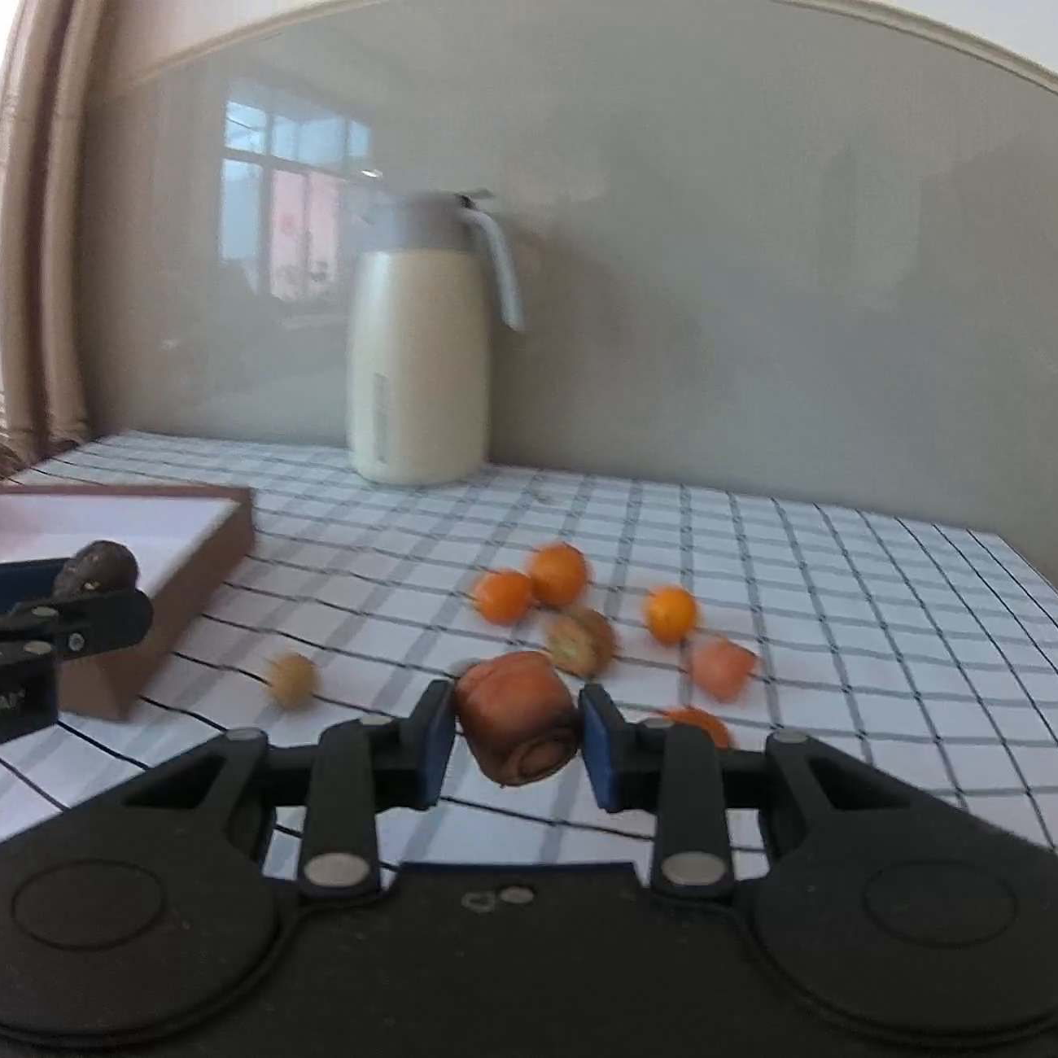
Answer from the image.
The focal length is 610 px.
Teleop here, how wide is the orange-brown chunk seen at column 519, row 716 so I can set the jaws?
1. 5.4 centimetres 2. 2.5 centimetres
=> 2
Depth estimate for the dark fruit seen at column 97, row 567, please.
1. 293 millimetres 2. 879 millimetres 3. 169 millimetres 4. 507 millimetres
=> 3
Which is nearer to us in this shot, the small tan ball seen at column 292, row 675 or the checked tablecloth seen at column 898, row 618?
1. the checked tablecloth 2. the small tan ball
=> 2
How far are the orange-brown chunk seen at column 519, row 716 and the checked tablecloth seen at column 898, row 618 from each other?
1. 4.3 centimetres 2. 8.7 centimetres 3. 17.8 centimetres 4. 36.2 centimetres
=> 4
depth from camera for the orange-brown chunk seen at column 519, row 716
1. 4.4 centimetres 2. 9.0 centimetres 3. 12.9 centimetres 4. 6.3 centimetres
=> 3
